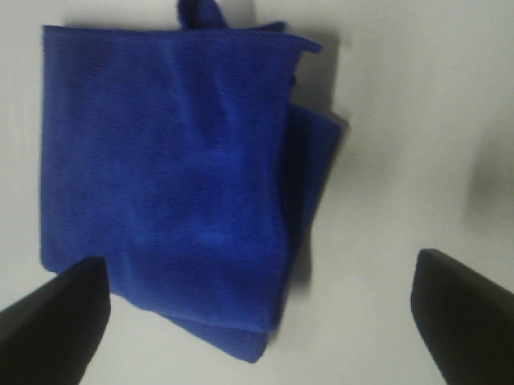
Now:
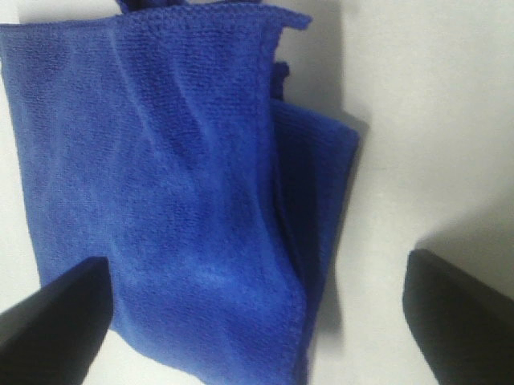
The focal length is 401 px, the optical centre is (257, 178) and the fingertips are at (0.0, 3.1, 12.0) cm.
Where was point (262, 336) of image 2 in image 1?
[251, 278]
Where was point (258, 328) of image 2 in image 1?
[248, 273]
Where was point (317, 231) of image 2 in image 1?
[303, 197]
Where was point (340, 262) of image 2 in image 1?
[315, 224]
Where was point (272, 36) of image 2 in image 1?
[295, 55]
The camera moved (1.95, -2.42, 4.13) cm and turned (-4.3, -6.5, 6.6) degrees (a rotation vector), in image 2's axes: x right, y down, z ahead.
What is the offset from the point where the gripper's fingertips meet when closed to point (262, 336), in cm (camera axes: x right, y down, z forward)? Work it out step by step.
In image 1: (251, 278)
Lens distortion: small
With the camera's turn undone = (251, 278) rotated by (4.3, 6.5, -6.6) degrees = (306, 245)
Parallax in y = 245 - 336 = -91 px
Pixels from centre = 245 - 178 = 67 px
Depth = (focal length × move down - pixels from centre × move ahead) / parallax = (401 × (-2.42) - 67 × 4.13) / (-91) = (-970.42 - 276.71) / (-91) = -1247.13 / (-91) = 13.7 cm
Right of the camera = (x - centre x) × depth / focal length = (262 - 257) × 13.7 / 401 = 0.2 cm
Down from the camera = (y - centre y) × depth / focal length = (336 - 178) × 13.7 / 401 = 5.4 cm
Offset = (right, down, depth) - fingertips = (0.2, 5.4, 13.7) - (0.0, 3.1, 12.0) = (0.2, 2.3, 1.7) cm
Between the fingers? no
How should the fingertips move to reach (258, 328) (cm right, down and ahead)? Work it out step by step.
In image 1: (248, 273)
Lens distortion: small
With the camera's turn undone = (248, 273) rotated by (4.3, 6.5, -6.6) degrees = (302, 240)
Parallax in y = 240 - 328 = -88 px
Pixels from centre = 240 - 178 = 62 px
Depth = (focal length × move down - pixels from centre × move ahead) / parallax = (401 × (-2.42) - 62 × 4.13) / (-88) = (-970.42 - 256.06) / (-88) = -1226.48 / (-88) = 13.9 cm
Right of the camera = (x - centre x) × depth / focal length = (258 - 257) × 13.9 / 401 = 0.0 cm
Down from the camera = (y - centre y) × depth / focal length = (328 - 178) × 13.9 / 401 = 5.2 cm
Offset = (right, down, depth) - fingertips = (0.0, 5.2, 13.9) - (0.0, 3.1, 12.0) = (0.0, 2.1, 1.9) cm
Between the fingers? no
